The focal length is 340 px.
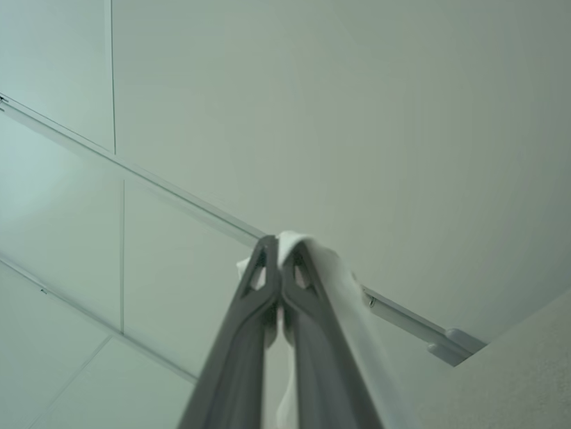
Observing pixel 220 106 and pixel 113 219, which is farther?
pixel 113 219

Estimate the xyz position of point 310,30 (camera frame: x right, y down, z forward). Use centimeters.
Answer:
(4.1, -29.9, 56.1)

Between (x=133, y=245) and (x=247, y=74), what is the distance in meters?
0.629

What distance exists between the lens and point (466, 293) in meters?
0.737

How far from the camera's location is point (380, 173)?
65.9 centimetres

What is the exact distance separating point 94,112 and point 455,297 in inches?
36.06

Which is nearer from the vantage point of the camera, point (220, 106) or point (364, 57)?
point (364, 57)

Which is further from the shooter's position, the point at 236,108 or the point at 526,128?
the point at 236,108

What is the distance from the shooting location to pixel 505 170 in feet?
1.908

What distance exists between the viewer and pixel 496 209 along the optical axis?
2.038 ft

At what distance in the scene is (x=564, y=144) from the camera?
0.532 metres

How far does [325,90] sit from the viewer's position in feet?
1.985

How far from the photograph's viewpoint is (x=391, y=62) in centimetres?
54.9

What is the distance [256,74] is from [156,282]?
2.367 feet

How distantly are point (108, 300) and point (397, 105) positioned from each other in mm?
1150

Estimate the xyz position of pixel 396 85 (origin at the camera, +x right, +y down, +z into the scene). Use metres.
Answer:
(0.181, -0.210, 0.566)

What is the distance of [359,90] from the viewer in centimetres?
58.9
